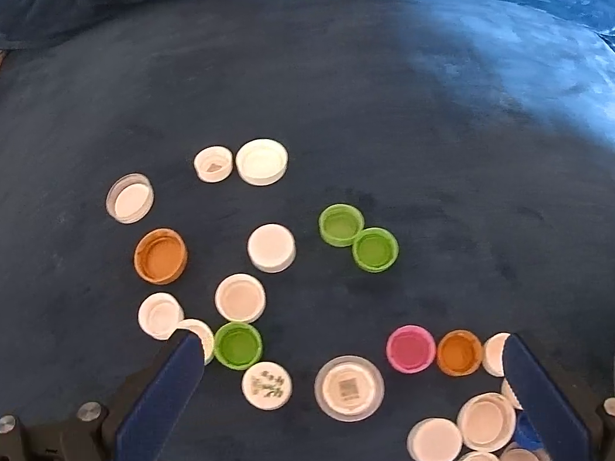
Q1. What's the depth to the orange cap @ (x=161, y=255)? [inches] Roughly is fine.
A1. Approximately 9in.

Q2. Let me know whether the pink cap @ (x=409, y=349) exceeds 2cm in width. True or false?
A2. true

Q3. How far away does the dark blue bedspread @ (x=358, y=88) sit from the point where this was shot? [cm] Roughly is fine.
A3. About 34cm from the camera.

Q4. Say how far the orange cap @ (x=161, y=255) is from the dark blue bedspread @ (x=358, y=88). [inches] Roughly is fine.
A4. It's about 9in.

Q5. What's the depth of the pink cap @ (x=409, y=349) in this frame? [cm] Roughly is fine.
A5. I'd say 22cm.

